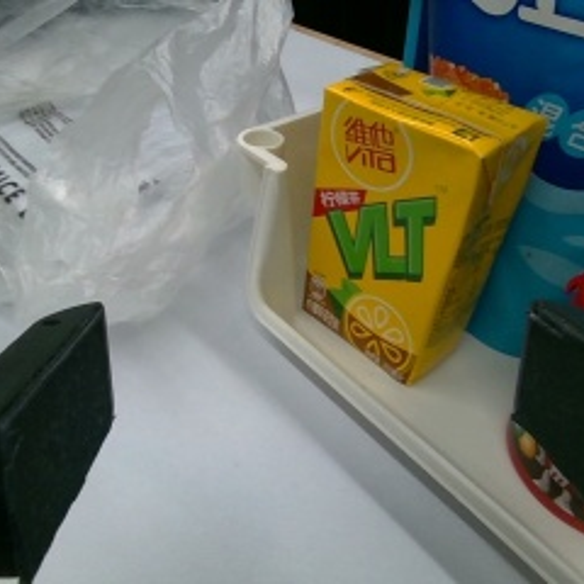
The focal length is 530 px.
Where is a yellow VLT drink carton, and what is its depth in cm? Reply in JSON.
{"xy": [427, 147], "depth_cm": 16.6}
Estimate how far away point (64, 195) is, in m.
0.224
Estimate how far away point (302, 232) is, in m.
0.236
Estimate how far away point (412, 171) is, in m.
0.175
